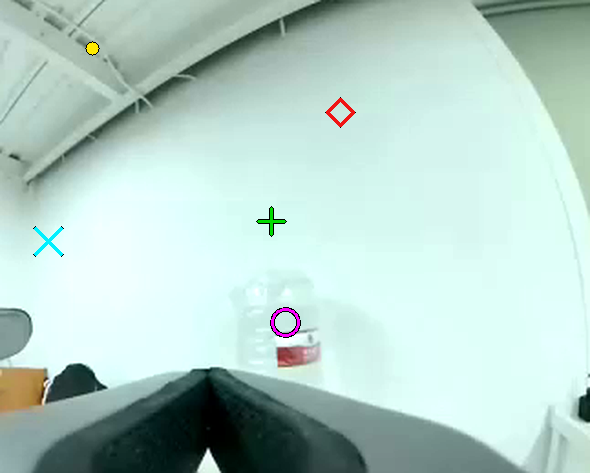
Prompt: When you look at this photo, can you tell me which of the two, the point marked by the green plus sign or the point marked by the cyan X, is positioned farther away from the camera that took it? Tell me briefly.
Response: Looks like the point marked by the cyan X.

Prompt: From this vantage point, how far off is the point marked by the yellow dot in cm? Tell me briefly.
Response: 124.4 cm, roughly.

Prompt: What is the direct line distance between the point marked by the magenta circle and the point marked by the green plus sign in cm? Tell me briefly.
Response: 50.0 cm

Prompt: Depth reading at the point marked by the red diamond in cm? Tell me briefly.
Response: 117.2 cm.

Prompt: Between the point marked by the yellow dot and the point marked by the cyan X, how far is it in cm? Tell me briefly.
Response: Roughly 171.2 cm in a straight line.

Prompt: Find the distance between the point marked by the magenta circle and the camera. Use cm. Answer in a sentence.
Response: It's about 77.8 cm away.

